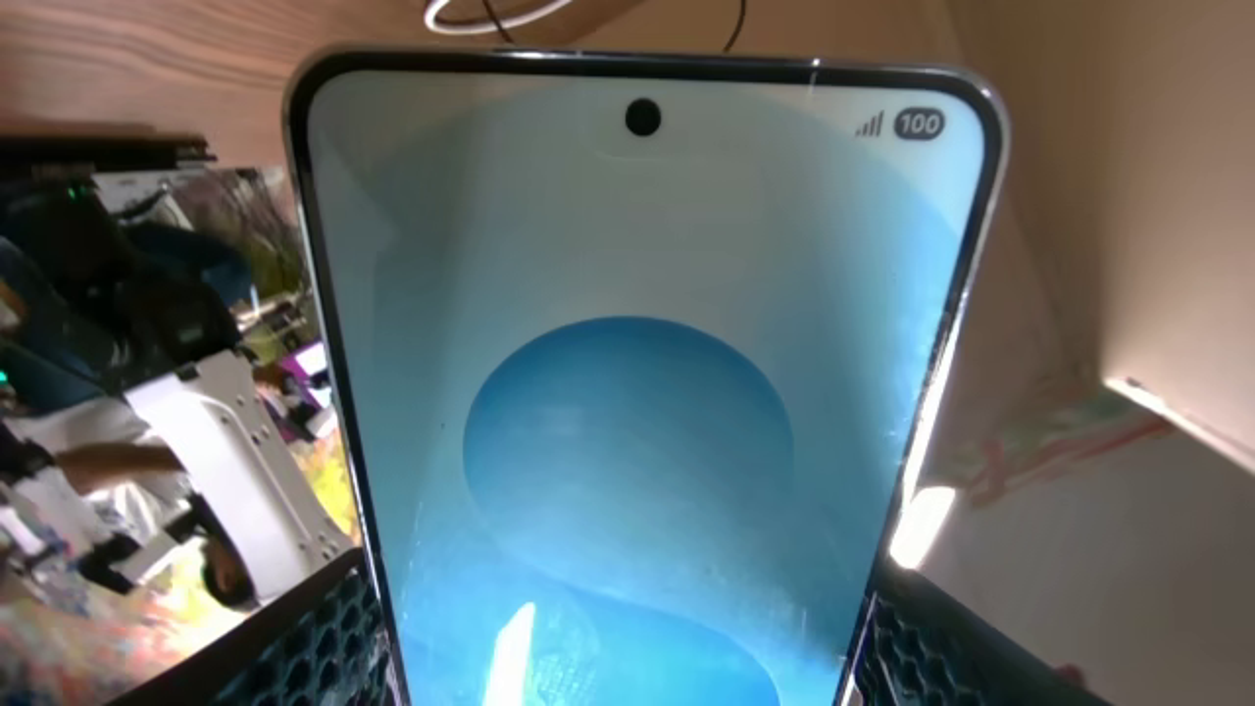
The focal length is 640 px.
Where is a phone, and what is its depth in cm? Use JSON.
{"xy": [648, 244], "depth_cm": 6.5}
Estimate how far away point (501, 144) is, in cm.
6.1
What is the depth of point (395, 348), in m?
0.07
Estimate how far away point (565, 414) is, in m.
0.07
